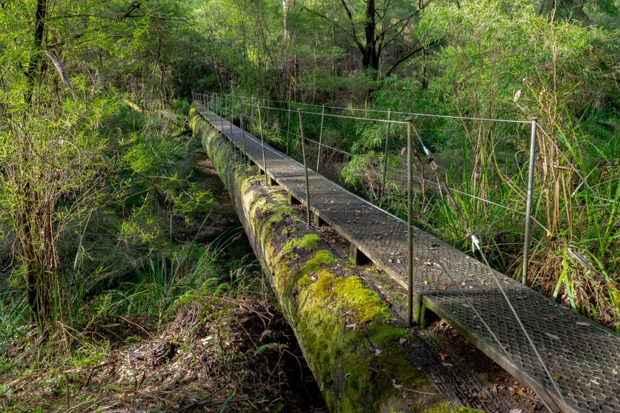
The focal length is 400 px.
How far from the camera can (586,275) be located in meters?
1.89

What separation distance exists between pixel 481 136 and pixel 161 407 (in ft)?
9.97

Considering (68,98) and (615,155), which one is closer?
(615,155)

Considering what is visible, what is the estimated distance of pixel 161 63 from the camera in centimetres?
1391

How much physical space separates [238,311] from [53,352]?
47.8 inches

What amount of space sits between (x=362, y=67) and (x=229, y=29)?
5014 mm

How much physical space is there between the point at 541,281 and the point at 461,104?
10.7 ft

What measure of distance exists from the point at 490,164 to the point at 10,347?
380 centimetres

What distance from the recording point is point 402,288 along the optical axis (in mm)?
2080

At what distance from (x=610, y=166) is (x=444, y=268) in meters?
1.25

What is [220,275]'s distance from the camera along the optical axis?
15.6ft

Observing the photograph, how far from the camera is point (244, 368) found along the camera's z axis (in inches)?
88.6

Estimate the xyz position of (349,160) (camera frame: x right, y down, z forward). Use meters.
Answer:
(0.77, -0.90, 7.89)

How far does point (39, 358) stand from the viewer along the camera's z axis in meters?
2.57

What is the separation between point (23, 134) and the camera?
8.72ft

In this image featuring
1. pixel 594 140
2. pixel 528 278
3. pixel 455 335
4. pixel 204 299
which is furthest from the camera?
pixel 594 140

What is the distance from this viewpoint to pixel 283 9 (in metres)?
11.6

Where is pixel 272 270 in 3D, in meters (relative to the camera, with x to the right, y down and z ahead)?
(-0.27, 0.46, 2.88)

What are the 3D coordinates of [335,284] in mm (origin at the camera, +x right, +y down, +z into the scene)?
(137, 425, 2195)

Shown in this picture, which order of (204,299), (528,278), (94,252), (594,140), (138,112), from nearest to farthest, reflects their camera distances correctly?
1. (528,278)
2. (204,299)
3. (594,140)
4. (94,252)
5. (138,112)

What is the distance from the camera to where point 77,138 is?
2875 millimetres

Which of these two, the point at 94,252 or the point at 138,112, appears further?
the point at 138,112

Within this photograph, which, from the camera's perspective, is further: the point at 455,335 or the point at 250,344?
the point at 250,344
